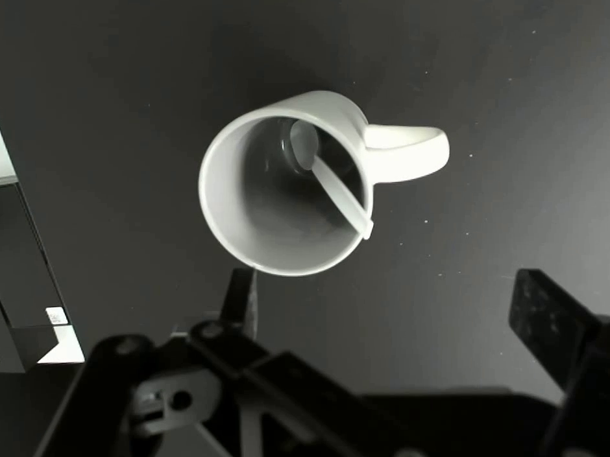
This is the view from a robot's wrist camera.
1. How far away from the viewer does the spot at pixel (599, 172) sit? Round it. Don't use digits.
twelve inches
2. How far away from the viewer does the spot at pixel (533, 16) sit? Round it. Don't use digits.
eleven inches
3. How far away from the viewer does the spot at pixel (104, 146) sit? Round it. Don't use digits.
fifteen inches
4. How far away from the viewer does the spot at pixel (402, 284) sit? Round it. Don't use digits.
fifteen inches
